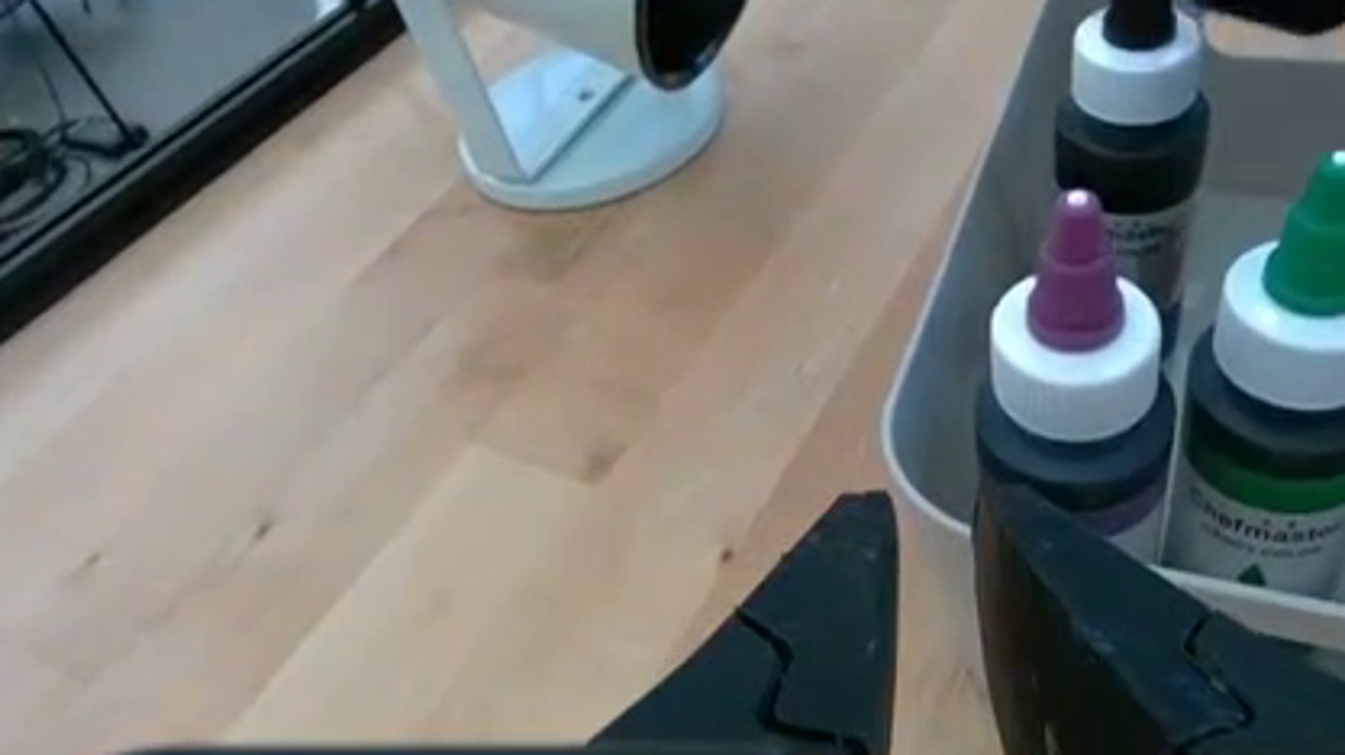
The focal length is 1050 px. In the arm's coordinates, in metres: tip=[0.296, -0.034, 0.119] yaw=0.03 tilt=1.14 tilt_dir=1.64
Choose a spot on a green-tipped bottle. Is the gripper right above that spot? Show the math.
Green-tipped bottle: pixel (1304, 398)
Where the gripper would land: below the picture
Gap right in the picture ≈ 0.062 m
Gap up in the picture ≈ 0.045 m
Picture right, in the arm's axes = (cos(yaw), sin(yaw)) = (cos(0.03), sin(0.03)) = (1.000, 0.030)
Picture up, in the arm's axes = (-sin(yaw), cos(yaw)) = (-0.030, 1.000)
Move = gap right × picture right + gap up × picture up = 0.062 × (1.000, 0.030) + 0.045 × (-0.030, 1.000) = (0.061, 0.047) m
New position = tip + move = (0.296, -0.034) + (0.061, 0.047) = (0.357, 0.013) m
Distance to move = √(0.061² + 0.047²) = 0.077 m
Lined up (within 0.02 m)? 0.077 ≥ 0.02, so no
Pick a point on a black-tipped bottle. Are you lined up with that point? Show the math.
Black-tipped bottle: pixel (1133, 72)
Where the gripper would land: below the picture
Gap right in the picture ≈ 0.052 m
Gap up in the picture ≈ 0.131 m
Picture right, in the arm's axes = (cos(yaw), sin(yaw)) = (cos(0.03), sin(0.03)) = (1.000, 0.030)
Picture up, in the arm's axes = (-sin(yaw), cos(yaw)) = (-0.030, 1.000)
Move = gap right × picture right + gap up × picture up = 0.052 × (1.000, 0.030) + 0.131 × (-0.030, 1.000) = (0.048, 0.133) m
New position = tip + move = (0.296, -0.034) + (0.048, 0.133) = (0.344, 0.099) m
Distance to move = √(0.048² + 0.133²) = 0.141 m
Lined up (within 0.02 m)? 0.141 ≥ 0.02, so no
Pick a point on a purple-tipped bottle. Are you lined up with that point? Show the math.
Purple-tipped bottle: pixel (1069, 372)
Where the gripper would land: below the picture
Gap right in the picture ≈ 0.025 m
Gap up in the picture ≈ 0.047 m
Picture right, in the arm's axes = (cos(yaw), sin(yaw)) = (cos(0.03), sin(0.03)) = (1.000, 0.030)
Picture up, in the arm's axes = (-sin(yaw), cos(yaw)) = (-0.030, 1.000)
Move = gap right × picture right + gap up × picture up = 0.025 × (1.000, 0.030) + 0.047 × (-0.030, 1.000) = (0.024, 0.048) m
New position = tip + move = (0.296, -0.034) + (0.024, 0.048) = (0.320, 0.014) m
Distance to move = √(0.024² + 0.048²) = 0.054 m
Lined up (within 0.02 m)? 0.054 ≥ 0.02, so no
